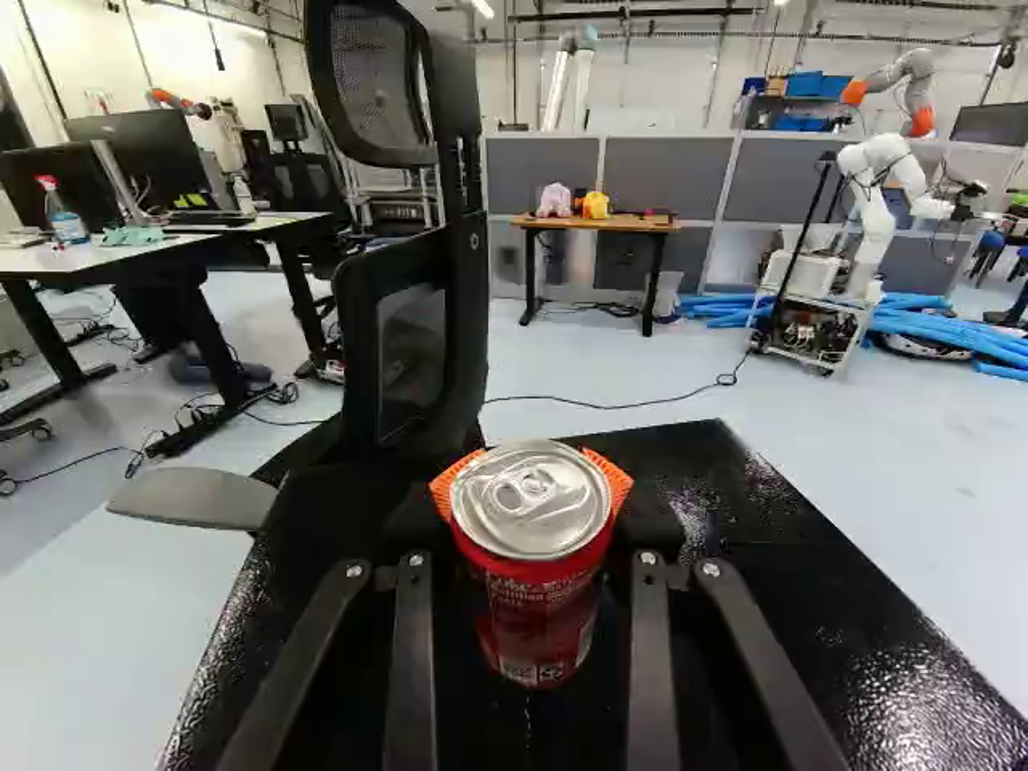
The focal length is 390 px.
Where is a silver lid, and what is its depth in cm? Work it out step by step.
Position in the image: (530, 498)
Endpoints: (452, 500), (609, 500)
Size in pixels = 609 - 452 = 157 px
Actual size ≈ 5.5 cm
Depth = focal length · actual size / size in pixels = 390 · 5.5 / 157 = 13.7 cm
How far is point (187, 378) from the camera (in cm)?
207.1
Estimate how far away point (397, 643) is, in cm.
10.0
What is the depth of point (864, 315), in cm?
202.7
